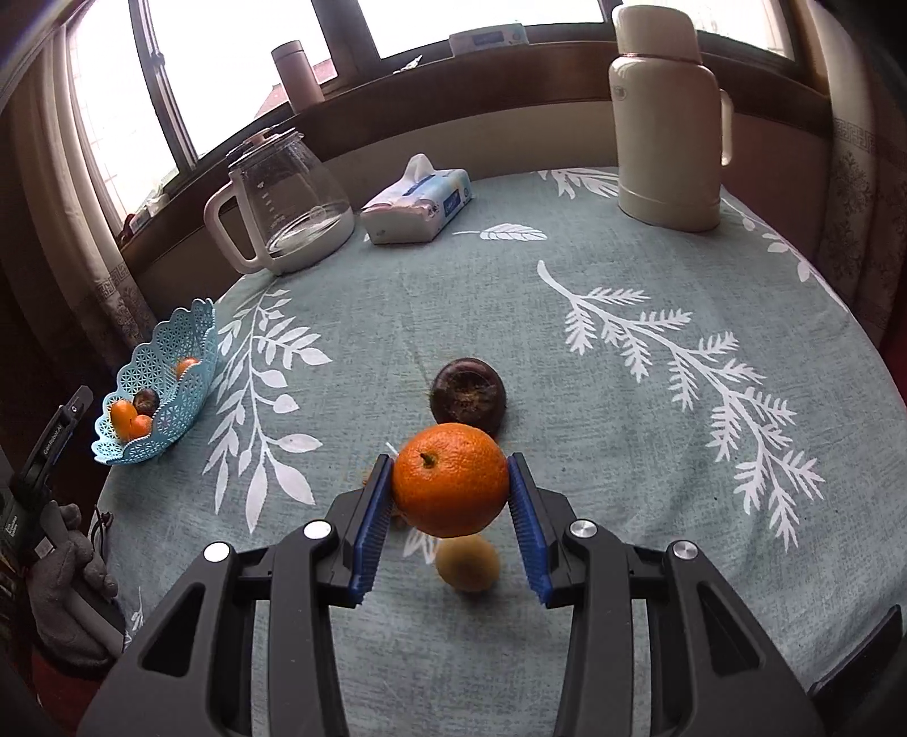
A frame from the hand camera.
How far should the jaws open to grab the oval orange fruit near (452,482) in centimeters? Tell me briefly.
Around 3.6 centimeters, I'd say.
the depth at the dark round fruit near (467,390) in centimeters? Tell me briefly.
18.3 centimeters from the camera.
What's the camera depth reading for the tissue pack near (417,206) in centimeters? Answer in a sentence.
The camera is 34.7 centimeters from the tissue pack near (417,206).
Checking: how far is the oval orange fruit near (452,482) from my camera right now in centimeters? Tell me briefly.
Around 9.9 centimeters.
